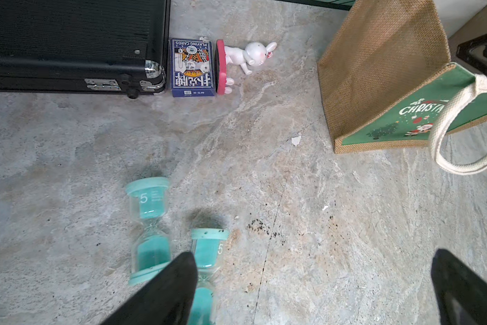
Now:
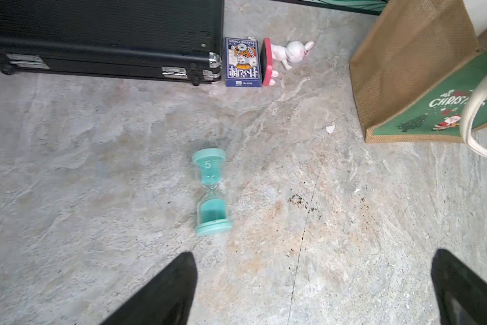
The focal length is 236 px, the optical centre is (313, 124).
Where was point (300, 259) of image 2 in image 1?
[261, 293]
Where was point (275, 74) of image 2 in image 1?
[230, 82]
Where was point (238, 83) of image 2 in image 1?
[187, 93]
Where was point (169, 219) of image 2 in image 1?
[98, 266]
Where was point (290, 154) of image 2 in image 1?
[250, 172]
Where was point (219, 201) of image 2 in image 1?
[161, 239]
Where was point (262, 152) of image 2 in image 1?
[217, 173]
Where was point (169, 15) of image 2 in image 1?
[93, 14]
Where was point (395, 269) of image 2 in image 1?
[365, 291]
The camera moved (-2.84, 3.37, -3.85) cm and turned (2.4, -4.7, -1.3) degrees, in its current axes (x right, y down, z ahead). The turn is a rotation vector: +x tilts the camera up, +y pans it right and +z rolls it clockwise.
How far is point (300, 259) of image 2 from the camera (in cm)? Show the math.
In image 1: (261, 293)
Lens distortion: small, but non-square pixels can throw off triangulation
Depth ≈ 33.1 cm
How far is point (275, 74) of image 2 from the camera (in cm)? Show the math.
In image 1: (230, 82)
Lens distortion: small
Without the rotation = (230, 82) rotated by (-2.4, 4.7, 1.3) degrees = (252, 91)
Parallax in x = 252 - 275 = -23 px
Pixels from centre = 252 - 313 = -61 px
Depth = (focal length × move right - pixels from centre × move ahead) / parallax = (236 × (-2.84) - (-61) × (-3.85)) / (-23) = (-670.24 - 234.85) / (-23) = -905.09 / (-23) = 39.4 cm
